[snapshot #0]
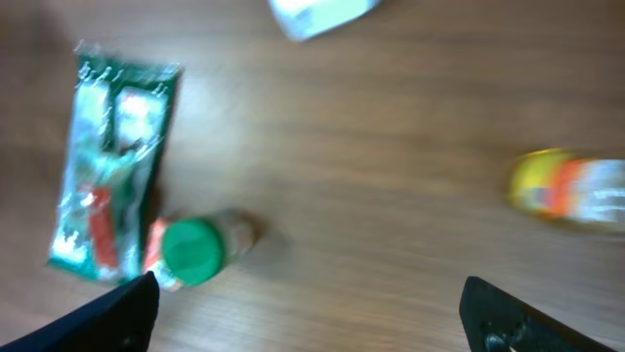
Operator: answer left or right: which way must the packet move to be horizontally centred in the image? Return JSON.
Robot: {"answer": "right"}
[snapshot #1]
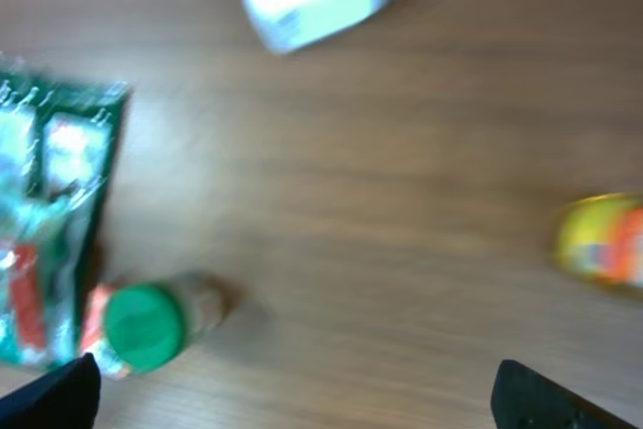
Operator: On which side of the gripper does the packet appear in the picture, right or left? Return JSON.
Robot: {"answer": "left"}
